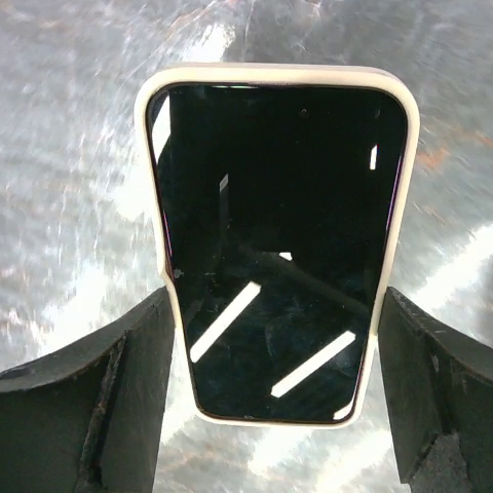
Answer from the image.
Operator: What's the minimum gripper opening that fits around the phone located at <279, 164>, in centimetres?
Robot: Close to 7.5 centimetres.
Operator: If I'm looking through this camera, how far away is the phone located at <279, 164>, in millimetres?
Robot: About 112 millimetres.
